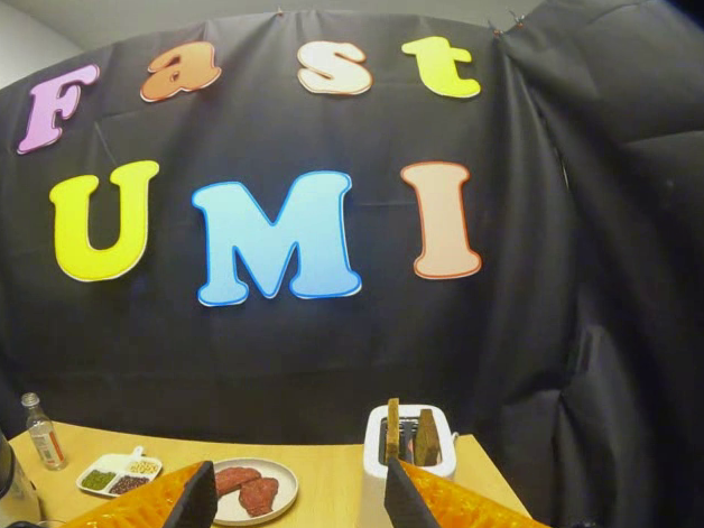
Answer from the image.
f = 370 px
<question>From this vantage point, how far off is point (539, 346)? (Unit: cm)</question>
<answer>79 cm from the camera.</answer>
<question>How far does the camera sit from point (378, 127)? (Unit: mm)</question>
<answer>Looks like 807 mm.</answer>
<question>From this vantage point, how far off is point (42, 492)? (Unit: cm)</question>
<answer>Roughly 35 cm from the viewpoint.</answer>
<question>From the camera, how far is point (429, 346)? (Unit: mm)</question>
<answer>I'd estimate 794 mm.</answer>
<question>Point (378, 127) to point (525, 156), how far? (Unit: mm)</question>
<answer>It's about 391 mm.</answer>
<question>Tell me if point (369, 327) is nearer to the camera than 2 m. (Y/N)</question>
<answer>Y</answer>
